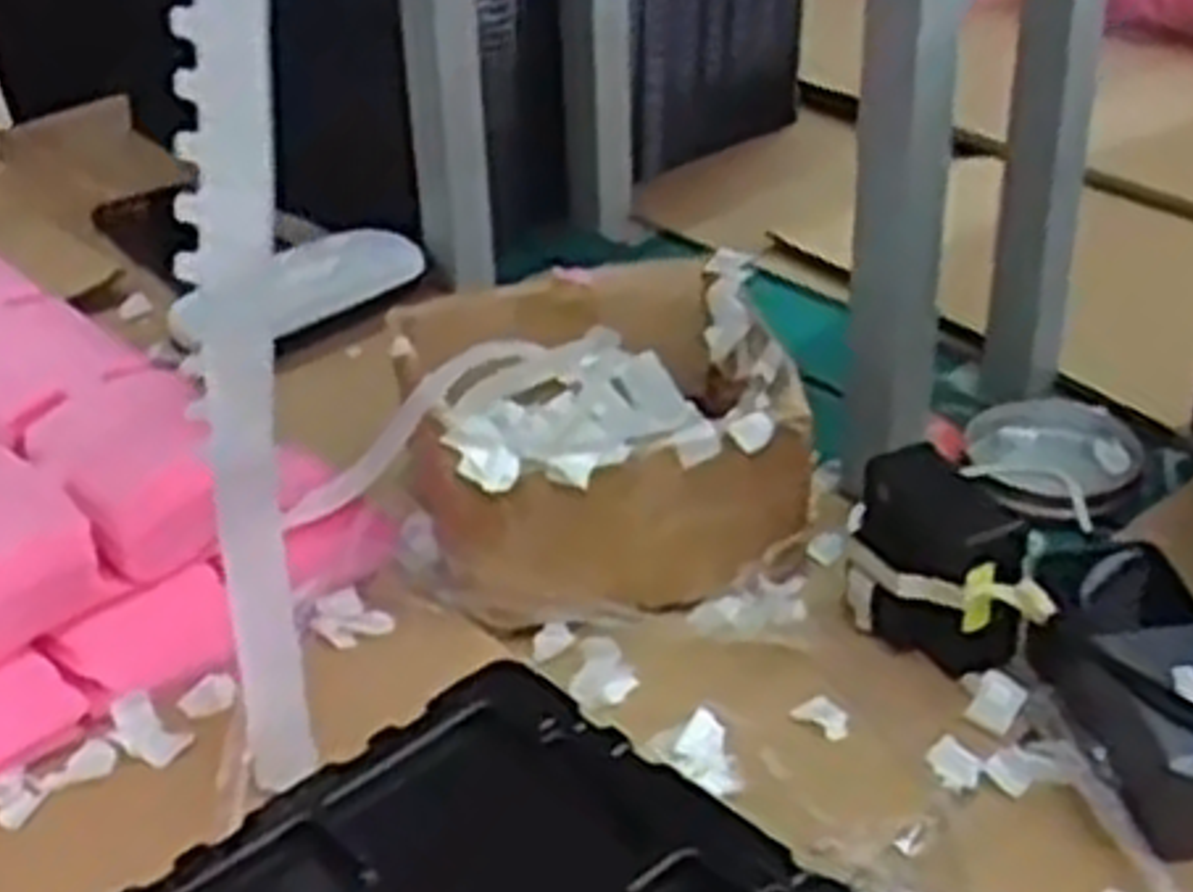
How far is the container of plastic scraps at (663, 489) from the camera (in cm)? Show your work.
Opposite edges: (408, 444), (814, 444)
Physical span ≈ 18.9 cm
Span in the image = 814 − 408 = 406 px
Focal length ≈ 1760 px
Distance = focal length × physical span ÷ span in the image = 1760 × 18.9 ÷ 406 = 81.9 cm
